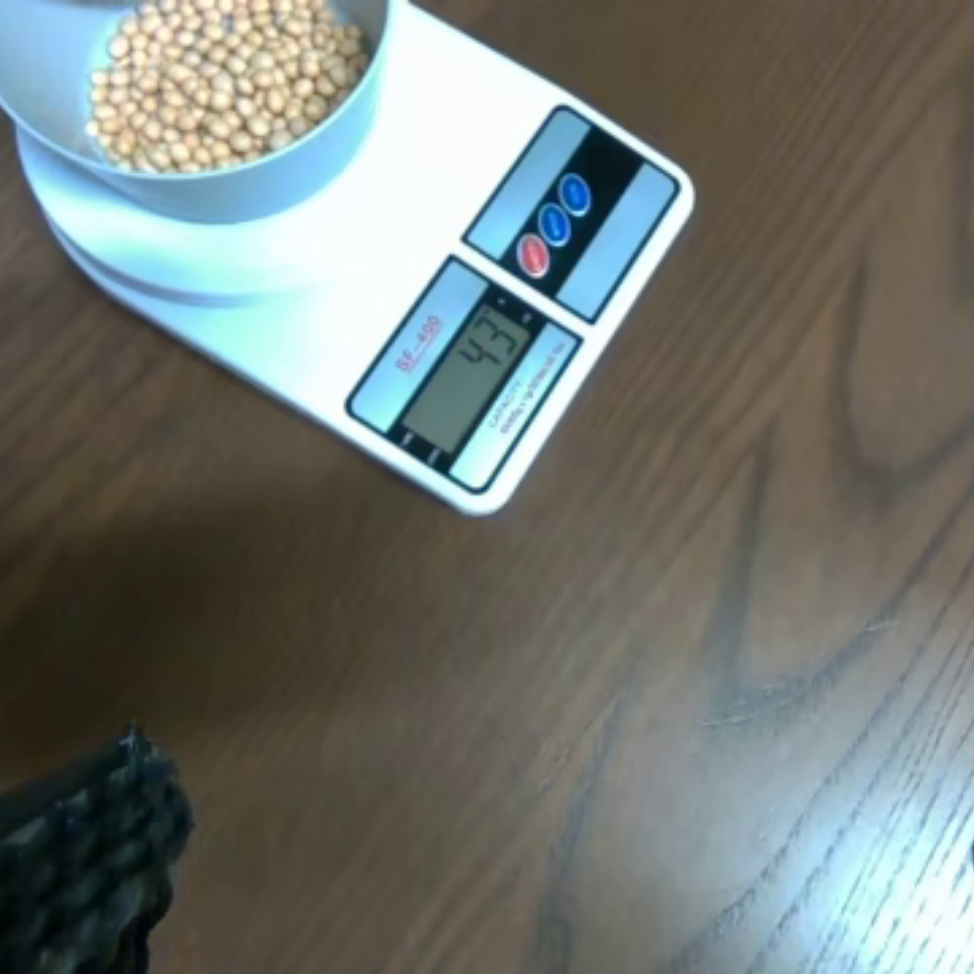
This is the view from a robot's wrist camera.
Taken left-right from the claw, the bowl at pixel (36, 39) is located 166 mm left.
Taken left-right from the claw, the scale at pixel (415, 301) is located 59 mm left.
In the gripper's camera frame, the direction toward the bowl is up.
